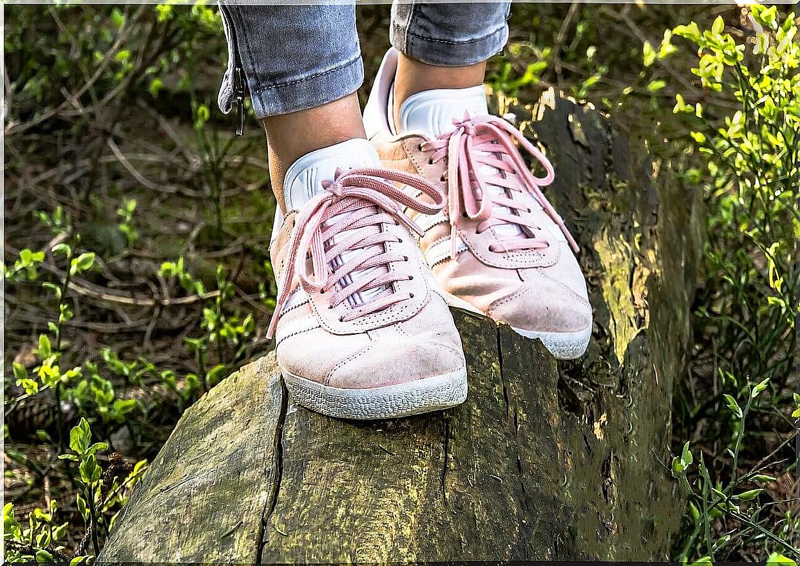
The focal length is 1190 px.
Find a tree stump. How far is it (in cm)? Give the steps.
Position in the image: (482, 446)
Opposite edges: (103, 556), (694, 288)
Size in pixels = sqrt((694 - 103)^2 + (556 - 288)^2) = 649 px
Physical size: about 34.9 cm
Distance from the camera = focal length * physical size / size in pixels = 1190 * 34.9 / 649 = 64.0 cm
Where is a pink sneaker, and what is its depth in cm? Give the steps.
Position in the image: (486, 212)
Opposite edges: (386, 56), (578, 357)
Size in pixels = sqrt((578 - 386)^2 + (357 - 56)^2) = 357 px
Physical size: about 22.1 cm
Distance from the camera = focal length * physical size / size in pixels = 1190 * 22.1 / 357 = 73.7 cm
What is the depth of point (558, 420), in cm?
66.8
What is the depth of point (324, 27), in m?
0.65
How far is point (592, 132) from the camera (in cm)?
93.2
